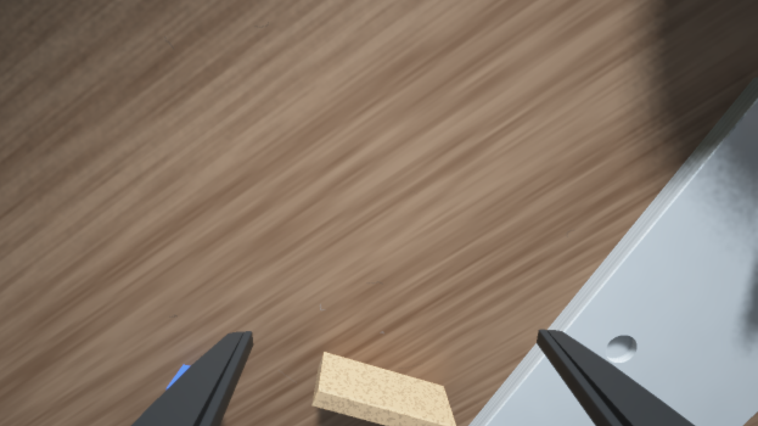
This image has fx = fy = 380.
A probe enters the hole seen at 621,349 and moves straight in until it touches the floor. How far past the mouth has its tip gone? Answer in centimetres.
0.4cm.
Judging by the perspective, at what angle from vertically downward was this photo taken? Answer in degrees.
14 degrees.
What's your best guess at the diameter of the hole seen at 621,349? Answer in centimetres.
1.4cm.
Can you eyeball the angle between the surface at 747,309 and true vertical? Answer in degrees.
90 degrees.
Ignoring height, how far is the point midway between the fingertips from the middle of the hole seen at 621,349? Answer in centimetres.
11.7cm.
